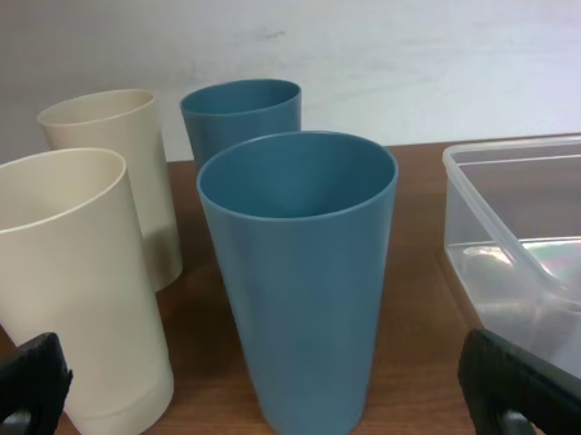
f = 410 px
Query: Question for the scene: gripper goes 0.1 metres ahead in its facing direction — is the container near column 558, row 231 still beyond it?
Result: Yep.
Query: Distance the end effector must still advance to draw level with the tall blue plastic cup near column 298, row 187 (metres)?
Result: 0.151 metres.
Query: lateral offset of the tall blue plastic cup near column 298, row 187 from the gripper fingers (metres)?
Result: 0.018 metres to the right.
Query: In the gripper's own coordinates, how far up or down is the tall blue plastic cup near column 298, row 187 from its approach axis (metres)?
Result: 0.023 metres down.
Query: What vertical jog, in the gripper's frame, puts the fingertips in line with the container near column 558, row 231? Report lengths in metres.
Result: 0.113 metres down.
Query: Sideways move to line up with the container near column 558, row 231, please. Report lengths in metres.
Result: 0.268 metres to the right.
